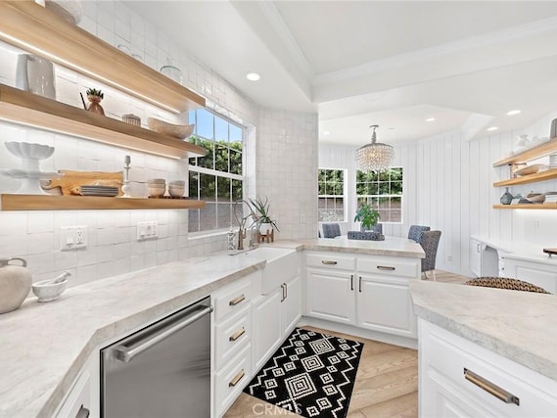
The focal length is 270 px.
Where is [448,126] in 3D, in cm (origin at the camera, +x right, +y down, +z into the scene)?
(312, -151, 503)

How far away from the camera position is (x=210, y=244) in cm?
242

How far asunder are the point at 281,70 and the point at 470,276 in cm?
488

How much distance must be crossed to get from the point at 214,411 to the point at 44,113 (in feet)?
5.47

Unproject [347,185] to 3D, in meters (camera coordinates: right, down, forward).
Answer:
(1.68, -0.58, 6.68)

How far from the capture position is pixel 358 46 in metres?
2.58

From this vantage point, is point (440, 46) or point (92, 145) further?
point (440, 46)

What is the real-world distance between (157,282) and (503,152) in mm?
5535

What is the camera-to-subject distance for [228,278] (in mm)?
1608

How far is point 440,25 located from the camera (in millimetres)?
2304

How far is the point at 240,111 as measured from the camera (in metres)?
2.91

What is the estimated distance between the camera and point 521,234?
403 cm

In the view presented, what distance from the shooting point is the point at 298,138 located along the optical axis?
3542 mm

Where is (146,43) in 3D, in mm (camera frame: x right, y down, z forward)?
(-891, -1111, 1793)

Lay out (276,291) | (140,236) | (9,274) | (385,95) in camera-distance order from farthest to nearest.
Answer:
(385,95) → (276,291) → (140,236) → (9,274)

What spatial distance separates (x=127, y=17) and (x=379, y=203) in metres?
5.96

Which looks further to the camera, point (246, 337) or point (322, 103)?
point (322, 103)

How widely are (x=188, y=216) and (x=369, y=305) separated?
1.90m

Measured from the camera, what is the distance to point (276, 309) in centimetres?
230

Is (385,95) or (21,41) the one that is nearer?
(21,41)

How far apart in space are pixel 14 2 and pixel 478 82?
3380 millimetres

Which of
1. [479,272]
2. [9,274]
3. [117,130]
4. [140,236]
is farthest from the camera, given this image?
[479,272]

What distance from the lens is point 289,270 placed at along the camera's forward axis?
100 inches
